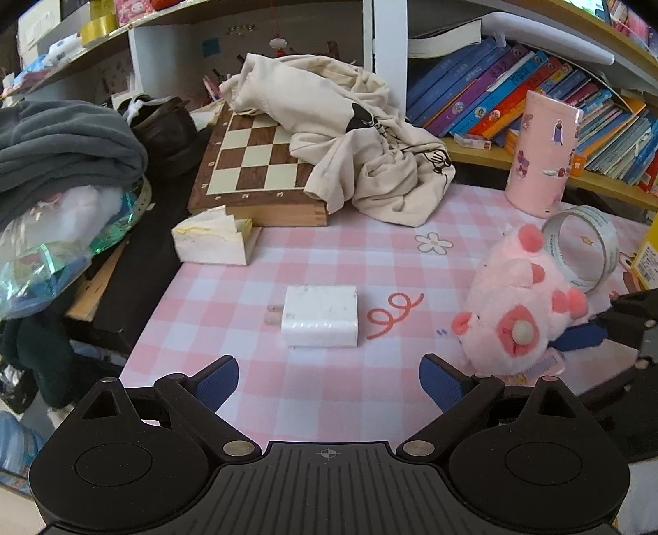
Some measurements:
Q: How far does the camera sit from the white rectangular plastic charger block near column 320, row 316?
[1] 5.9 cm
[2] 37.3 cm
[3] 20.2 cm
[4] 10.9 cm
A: 3
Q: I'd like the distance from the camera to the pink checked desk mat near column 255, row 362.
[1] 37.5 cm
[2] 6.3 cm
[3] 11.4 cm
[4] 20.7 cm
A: 4
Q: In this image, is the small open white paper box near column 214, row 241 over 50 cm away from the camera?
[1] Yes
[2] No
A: 2
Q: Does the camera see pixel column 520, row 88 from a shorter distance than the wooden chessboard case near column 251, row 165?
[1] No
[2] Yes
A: 1
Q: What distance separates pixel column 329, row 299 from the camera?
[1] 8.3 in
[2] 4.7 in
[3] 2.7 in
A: 1
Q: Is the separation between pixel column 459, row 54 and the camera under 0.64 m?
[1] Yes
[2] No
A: 1
